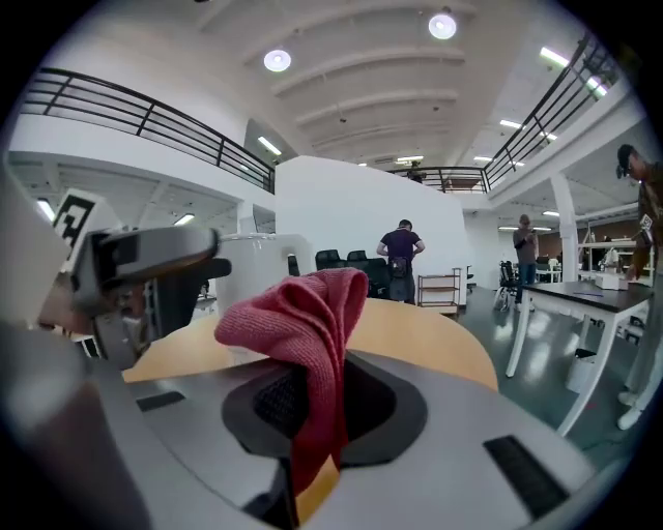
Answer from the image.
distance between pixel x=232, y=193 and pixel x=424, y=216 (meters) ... 3.5
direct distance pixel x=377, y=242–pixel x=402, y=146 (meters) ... 6.0
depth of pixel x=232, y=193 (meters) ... 2.4
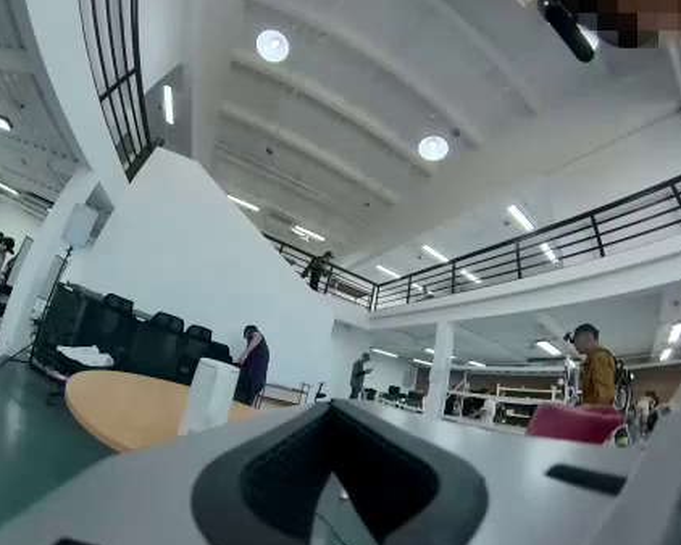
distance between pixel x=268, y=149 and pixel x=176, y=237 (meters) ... 3.5
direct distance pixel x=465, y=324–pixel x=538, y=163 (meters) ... 3.4
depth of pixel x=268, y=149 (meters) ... 5.5
